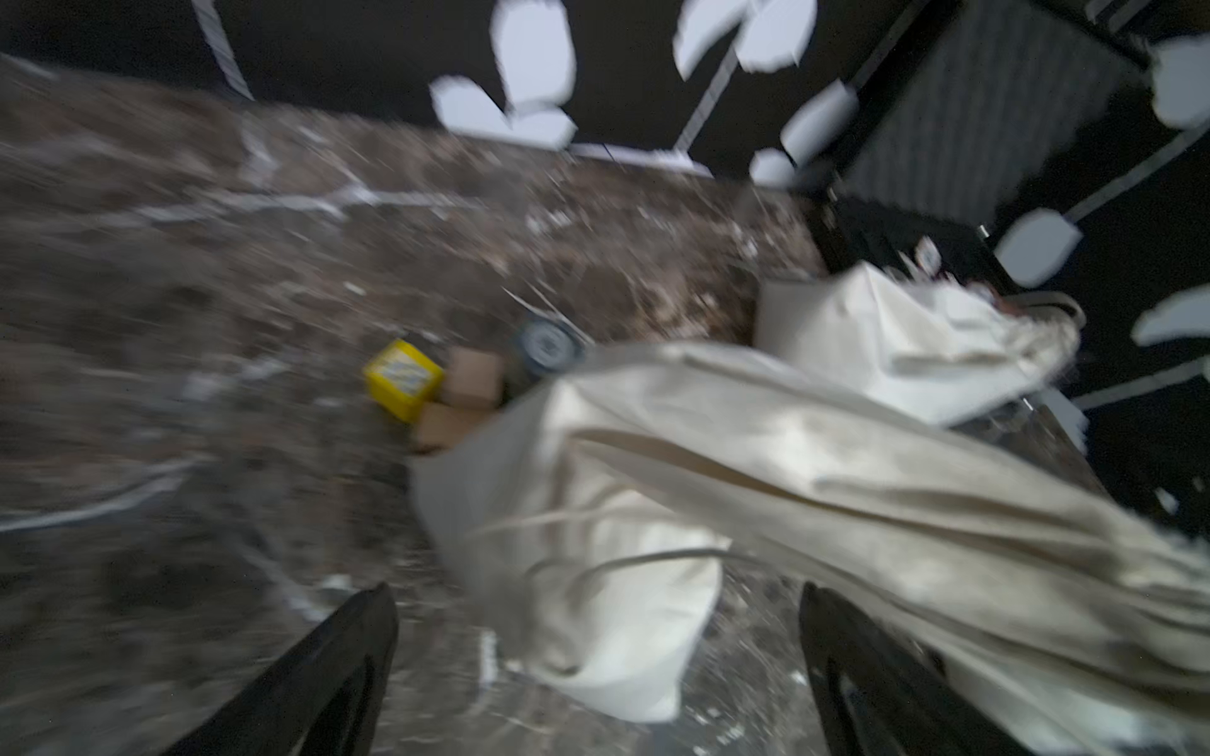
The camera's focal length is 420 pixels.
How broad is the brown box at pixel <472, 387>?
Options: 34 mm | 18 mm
34 mm

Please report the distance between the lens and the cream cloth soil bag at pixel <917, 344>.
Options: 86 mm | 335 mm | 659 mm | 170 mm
335 mm

